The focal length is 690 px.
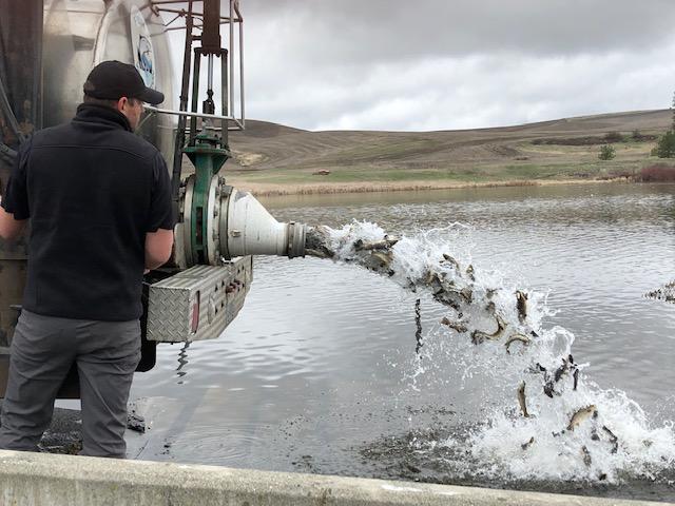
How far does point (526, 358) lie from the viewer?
532 cm

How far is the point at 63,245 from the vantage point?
306 cm

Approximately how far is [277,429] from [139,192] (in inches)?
127

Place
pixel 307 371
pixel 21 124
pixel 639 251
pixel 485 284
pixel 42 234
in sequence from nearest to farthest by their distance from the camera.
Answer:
1. pixel 42 234
2. pixel 21 124
3. pixel 485 284
4. pixel 307 371
5. pixel 639 251

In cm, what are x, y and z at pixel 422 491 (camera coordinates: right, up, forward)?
(30, -85, 243)

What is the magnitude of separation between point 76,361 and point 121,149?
40.1 inches

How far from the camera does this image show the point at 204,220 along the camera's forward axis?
5.35 metres

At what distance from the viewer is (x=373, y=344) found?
329 inches

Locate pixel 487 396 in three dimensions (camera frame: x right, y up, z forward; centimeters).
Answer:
(140, -134, 638)

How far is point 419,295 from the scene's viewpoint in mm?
5742

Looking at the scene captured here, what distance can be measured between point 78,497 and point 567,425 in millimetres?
3651

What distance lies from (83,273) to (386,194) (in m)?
36.9

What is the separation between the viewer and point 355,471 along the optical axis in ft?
16.2

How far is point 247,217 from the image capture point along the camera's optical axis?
17.8 ft

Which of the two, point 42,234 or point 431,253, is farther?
point 431,253

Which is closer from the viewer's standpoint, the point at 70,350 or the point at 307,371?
the point at 70,350

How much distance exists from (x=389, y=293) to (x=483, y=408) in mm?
5296

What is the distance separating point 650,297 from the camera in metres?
10.2

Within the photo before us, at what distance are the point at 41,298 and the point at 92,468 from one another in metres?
0.89

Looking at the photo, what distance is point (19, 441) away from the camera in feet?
10.6

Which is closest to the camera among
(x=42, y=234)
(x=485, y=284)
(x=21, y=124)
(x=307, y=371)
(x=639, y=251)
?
(x=42, y=234)

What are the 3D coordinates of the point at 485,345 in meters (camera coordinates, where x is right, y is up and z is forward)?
(1.17, -0.73, 5.45)
